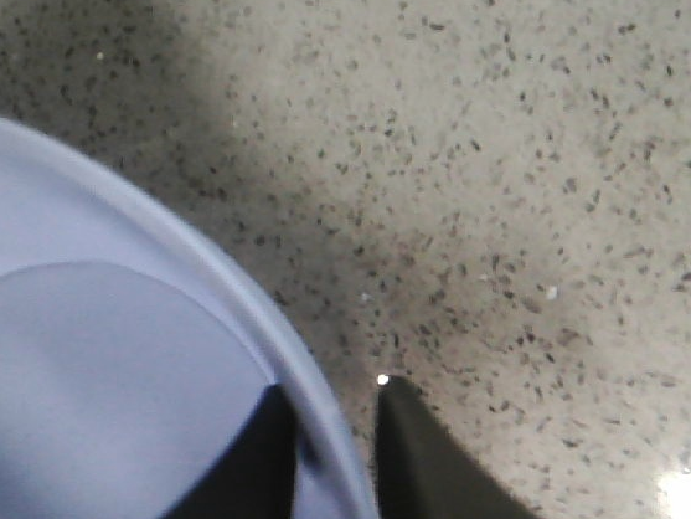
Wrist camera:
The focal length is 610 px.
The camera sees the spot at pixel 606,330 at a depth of 13.7cm.
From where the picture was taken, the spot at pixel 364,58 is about 14.5cm away.
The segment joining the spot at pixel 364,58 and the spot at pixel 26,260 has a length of 9.1cm.
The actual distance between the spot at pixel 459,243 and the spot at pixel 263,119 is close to 5.6cm.
